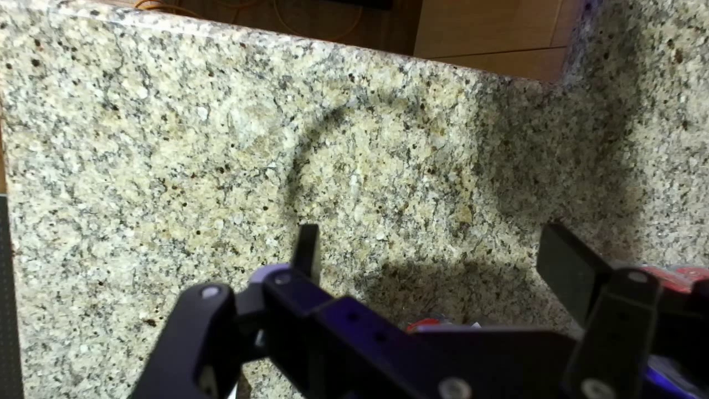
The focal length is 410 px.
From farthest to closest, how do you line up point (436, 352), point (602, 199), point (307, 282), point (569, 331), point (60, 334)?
point (569, 331) → point (602, 199) → point (60, 334) → point (307, 282) → point (436, 352)

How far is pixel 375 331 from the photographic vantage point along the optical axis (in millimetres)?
87

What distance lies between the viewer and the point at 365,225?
0.46 metres

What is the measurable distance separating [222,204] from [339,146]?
0.441ft

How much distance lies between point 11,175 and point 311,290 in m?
0.40

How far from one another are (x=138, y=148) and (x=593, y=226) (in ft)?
1.74

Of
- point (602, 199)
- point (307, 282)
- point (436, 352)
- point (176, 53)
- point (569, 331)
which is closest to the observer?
point (436, 352)

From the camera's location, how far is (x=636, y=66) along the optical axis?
0.46m

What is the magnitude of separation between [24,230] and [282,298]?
0.41 meters

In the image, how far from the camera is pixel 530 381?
0.08m

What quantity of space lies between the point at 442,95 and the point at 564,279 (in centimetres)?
31.4

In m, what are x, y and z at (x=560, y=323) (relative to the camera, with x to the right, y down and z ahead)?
(0.275, 0.167, 0.550)

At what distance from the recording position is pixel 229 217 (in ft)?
1.39

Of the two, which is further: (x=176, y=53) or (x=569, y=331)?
(x=569, y=331)

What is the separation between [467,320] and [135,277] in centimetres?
39.3

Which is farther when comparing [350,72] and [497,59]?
[497,59]

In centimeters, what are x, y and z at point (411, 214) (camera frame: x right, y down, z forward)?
(6.1, 1.6, 46.2)

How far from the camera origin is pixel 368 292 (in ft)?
1.58

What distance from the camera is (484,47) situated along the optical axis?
0.72 metres

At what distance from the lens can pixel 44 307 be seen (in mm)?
415

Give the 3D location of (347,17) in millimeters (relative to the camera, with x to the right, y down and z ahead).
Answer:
(-31, -594, 1319)

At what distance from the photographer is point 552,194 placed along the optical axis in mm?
488

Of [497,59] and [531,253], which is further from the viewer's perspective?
[497,59]
